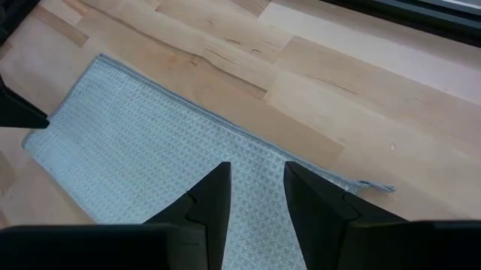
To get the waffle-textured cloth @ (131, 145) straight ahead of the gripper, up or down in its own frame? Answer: Down
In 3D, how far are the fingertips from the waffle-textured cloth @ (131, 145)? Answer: About 23.3 cm
